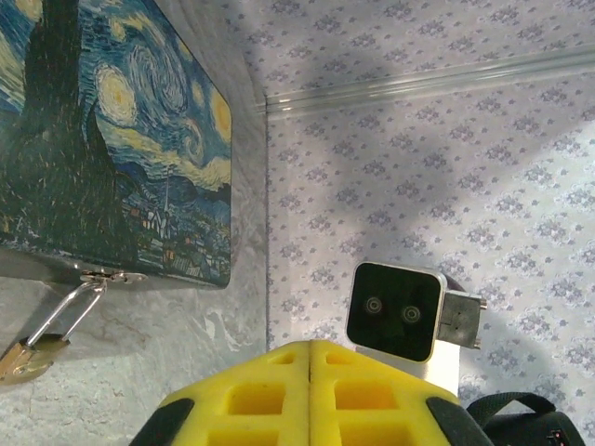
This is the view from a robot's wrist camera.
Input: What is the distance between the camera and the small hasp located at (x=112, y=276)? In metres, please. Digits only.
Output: 0.197
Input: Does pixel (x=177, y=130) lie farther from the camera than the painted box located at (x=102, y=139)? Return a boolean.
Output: True
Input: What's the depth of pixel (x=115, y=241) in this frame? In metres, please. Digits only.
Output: 0.183
